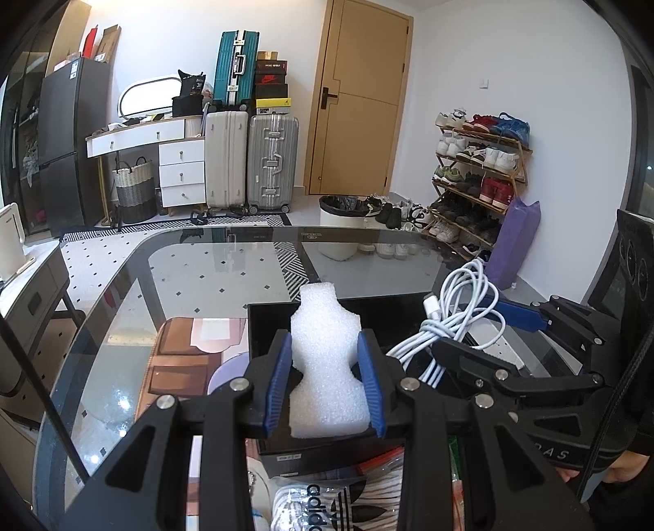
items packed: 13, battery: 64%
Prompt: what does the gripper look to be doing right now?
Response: It seems to be moving a white foam piece into or out of an open black box.

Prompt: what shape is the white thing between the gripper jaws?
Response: Blocky with a narrowed, wavy middle

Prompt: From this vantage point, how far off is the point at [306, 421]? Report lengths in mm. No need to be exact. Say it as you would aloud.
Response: Ninety-six millimetres.

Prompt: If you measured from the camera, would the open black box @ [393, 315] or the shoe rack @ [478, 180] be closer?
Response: The open black box.

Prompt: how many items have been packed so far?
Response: 13 items have been packed so far.

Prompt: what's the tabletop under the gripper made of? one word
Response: Glass

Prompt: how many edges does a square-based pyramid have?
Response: A square-based pyramid has 8 edges.

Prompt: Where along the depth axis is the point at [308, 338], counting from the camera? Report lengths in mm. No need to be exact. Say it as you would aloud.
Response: One hundred twenty-eight millimetres.

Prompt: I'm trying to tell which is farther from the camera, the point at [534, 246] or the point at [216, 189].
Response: The point at [216, 189].

